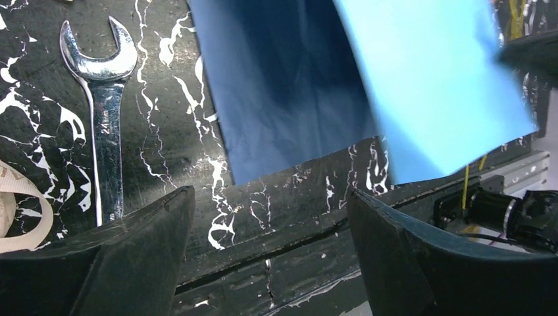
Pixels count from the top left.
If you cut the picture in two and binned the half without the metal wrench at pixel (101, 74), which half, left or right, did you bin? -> right
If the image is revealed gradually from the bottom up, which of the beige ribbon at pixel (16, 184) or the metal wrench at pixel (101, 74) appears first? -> the beige ribbon
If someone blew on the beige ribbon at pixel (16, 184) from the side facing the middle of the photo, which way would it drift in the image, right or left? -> left
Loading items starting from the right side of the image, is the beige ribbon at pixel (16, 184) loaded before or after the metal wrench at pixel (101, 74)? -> after
